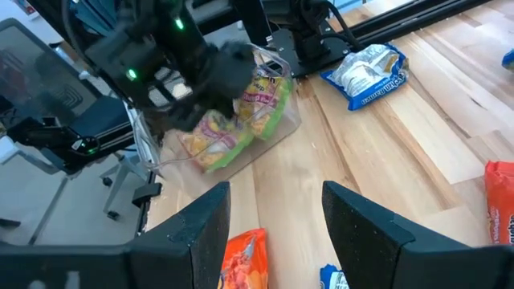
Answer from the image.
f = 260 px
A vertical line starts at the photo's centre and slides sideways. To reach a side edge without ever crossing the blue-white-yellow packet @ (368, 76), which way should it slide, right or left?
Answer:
Left.
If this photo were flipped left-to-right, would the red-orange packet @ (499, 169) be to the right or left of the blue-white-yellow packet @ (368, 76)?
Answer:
Left.
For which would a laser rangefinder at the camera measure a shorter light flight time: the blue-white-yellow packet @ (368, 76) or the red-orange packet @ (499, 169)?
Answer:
The red-orange packet.
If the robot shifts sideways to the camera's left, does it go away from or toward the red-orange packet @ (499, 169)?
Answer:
Away from.
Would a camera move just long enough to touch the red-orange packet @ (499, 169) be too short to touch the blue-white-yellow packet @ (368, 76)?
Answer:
Yes.
